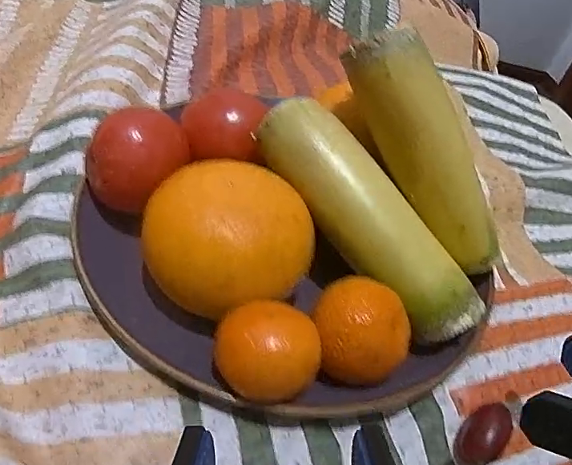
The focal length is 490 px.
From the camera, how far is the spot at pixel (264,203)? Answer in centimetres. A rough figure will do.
17 cm.
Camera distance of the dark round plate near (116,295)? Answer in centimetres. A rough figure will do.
17 cm.
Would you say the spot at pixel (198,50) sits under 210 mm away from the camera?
No.
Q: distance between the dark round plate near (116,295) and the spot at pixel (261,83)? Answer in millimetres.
189 mm.
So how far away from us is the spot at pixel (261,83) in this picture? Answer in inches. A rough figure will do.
12 in.
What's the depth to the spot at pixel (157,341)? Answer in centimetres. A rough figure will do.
16 cm.
